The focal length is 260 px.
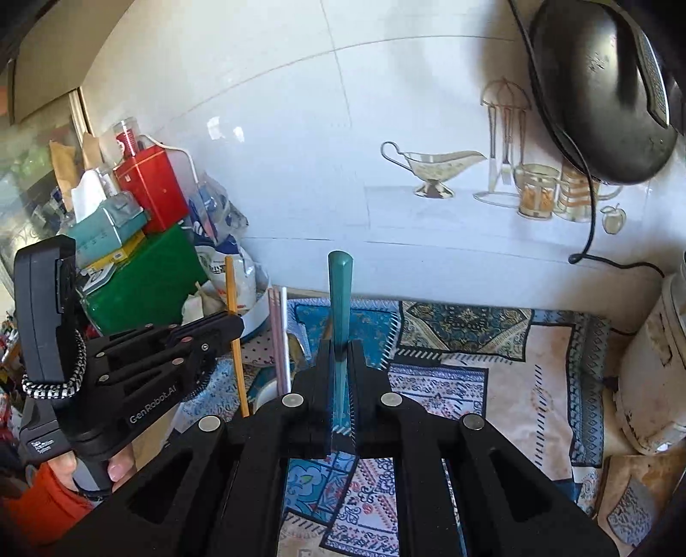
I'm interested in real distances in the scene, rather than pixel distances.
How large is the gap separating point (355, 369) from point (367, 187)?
1.013 ft

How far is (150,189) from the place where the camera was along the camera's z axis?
1.425 ft

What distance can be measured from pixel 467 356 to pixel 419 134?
352 millimetres

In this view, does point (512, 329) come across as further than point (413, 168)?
Yes

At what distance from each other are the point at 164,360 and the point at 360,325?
416 millimetres

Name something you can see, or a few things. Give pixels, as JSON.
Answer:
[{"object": "green chopstick", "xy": [340, 291]}]

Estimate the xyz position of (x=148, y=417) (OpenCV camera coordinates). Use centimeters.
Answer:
(-8.6, 6.2, 8.7)

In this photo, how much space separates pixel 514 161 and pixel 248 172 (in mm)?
405

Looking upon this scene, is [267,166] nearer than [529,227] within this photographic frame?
No

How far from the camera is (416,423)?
6.6 centimetres

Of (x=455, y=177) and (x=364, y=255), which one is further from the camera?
(x=364, y=255)

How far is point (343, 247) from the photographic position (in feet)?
1.459

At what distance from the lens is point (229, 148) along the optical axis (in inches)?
15.33

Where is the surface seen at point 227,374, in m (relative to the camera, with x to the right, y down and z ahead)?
(-0.215, 0.184, 0.478)

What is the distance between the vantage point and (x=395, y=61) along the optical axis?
0.219 meters

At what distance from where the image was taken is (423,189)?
12.66 inches

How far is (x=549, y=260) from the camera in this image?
29.4 cm

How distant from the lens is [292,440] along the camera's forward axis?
66 mm
